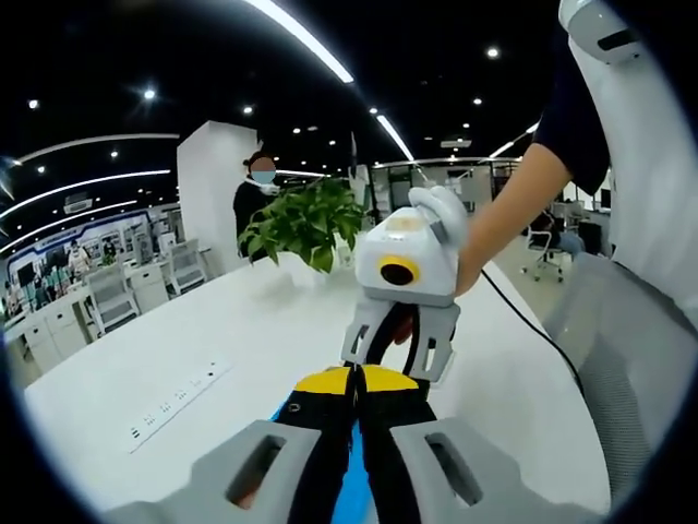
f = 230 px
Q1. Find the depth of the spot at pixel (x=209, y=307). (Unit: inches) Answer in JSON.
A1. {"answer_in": 24.8}

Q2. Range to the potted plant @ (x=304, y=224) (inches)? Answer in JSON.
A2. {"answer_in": 24.2}

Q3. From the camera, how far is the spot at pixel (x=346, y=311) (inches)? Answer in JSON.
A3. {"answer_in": 21.0}

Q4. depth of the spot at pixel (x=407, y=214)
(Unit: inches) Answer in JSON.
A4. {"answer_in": 6.2}

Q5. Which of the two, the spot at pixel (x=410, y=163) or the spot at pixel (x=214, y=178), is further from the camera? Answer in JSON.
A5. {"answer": "spot at pixel (x=410, y=163)"}

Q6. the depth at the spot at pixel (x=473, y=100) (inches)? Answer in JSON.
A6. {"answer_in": 119.9}

